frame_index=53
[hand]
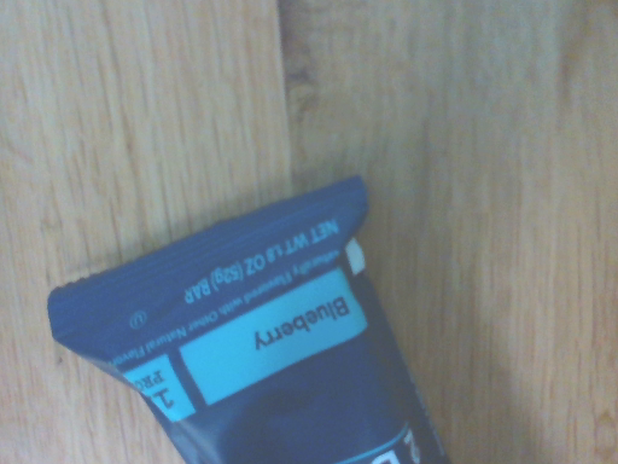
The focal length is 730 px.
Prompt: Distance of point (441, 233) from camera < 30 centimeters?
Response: Yes

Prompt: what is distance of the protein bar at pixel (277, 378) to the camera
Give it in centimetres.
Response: 12.0

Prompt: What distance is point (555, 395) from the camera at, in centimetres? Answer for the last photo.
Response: 14.2

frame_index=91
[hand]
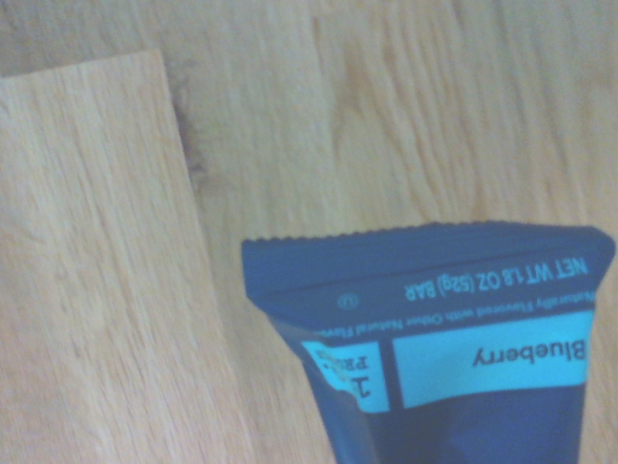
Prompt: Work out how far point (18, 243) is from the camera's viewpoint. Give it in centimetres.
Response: 23.9

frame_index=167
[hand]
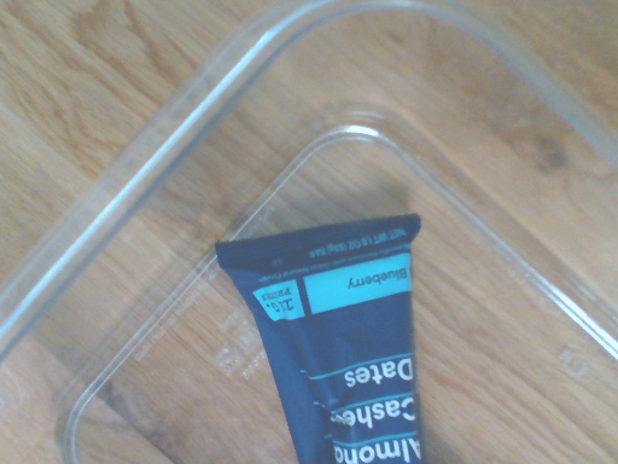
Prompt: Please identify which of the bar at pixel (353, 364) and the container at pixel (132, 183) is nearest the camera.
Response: container

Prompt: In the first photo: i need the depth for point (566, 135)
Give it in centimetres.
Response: 13.5

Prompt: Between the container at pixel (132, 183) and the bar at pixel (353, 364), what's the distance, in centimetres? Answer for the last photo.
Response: 9.6

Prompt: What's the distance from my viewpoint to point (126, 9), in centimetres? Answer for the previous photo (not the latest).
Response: 23.2

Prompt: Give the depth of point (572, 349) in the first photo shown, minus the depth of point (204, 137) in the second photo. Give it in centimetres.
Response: -10.1

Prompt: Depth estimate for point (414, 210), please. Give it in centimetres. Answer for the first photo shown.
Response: 13.8

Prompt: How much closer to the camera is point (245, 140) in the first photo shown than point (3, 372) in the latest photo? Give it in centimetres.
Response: 10.2

